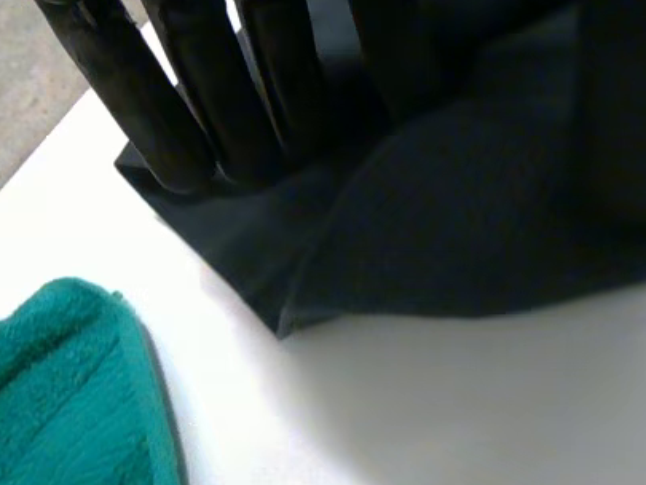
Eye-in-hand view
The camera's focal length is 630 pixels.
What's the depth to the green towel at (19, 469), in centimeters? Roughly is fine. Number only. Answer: 19
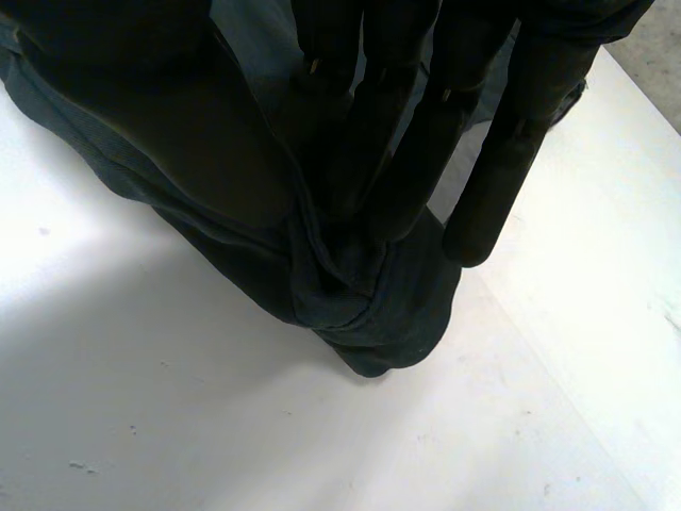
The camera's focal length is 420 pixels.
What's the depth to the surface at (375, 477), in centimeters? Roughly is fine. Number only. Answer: 16
